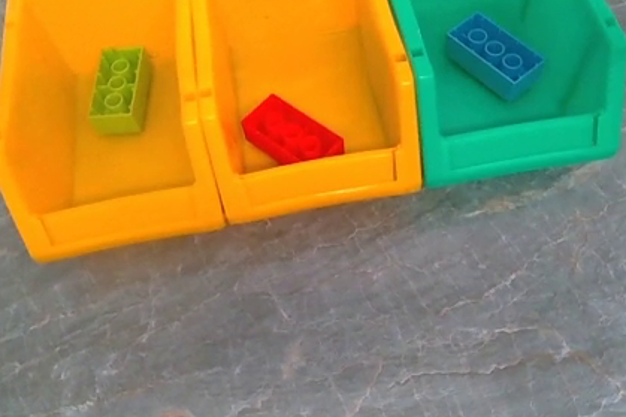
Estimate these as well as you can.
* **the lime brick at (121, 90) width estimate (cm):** 3.6
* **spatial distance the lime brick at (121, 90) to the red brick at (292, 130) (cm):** 12.7
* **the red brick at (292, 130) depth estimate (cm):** 38.8
